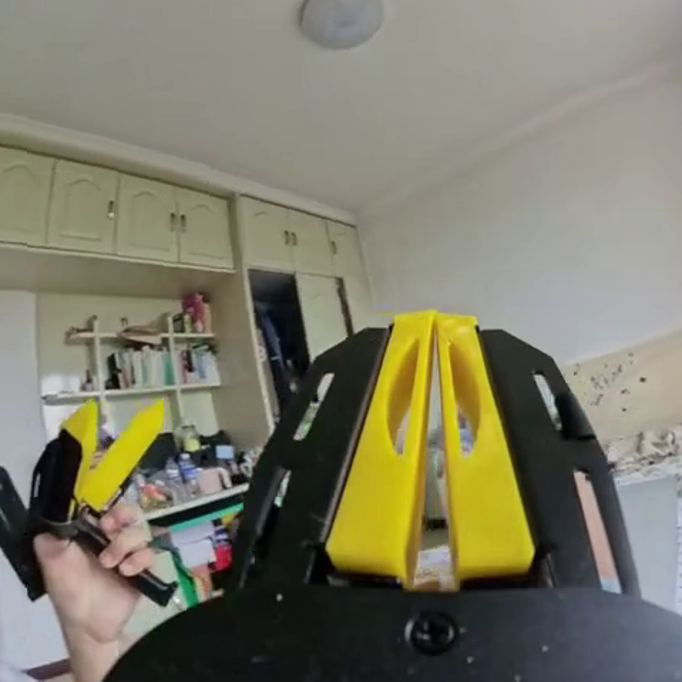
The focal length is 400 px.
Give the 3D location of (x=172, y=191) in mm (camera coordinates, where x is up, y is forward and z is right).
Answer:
(1125, 2996, -1352)

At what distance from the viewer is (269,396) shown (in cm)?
302.6

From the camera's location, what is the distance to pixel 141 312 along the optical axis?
3.317 metres

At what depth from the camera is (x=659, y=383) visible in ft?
7.272

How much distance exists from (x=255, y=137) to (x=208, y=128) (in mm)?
363

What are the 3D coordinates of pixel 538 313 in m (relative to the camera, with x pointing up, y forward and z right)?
(0.215, 2.954, 1.552)

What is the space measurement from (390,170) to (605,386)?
8.639 ft

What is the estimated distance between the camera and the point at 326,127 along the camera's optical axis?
285.3 centimetres

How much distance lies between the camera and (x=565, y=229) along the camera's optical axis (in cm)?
279.3

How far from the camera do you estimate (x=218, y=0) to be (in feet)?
5.482

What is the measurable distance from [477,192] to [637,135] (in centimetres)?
147.6

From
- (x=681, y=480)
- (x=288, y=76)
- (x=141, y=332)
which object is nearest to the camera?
(x=681, y=480)

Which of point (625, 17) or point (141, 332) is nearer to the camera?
point (625, 17)

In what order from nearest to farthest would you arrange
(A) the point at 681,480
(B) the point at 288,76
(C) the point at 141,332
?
(A) the point at 681,480, (B) the point at 288,76, (C) the point at 141,332

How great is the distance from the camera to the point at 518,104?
2.690m

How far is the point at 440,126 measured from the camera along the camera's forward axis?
2.948 m

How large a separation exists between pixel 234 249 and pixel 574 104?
9.956ft

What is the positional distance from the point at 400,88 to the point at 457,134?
0.805 metres

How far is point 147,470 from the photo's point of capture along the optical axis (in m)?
2.630

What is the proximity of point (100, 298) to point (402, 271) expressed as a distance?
8.897 ft

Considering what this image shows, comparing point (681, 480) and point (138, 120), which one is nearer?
point (681, 480)

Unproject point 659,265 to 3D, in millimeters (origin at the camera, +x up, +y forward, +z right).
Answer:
(549, 2276, 2250)
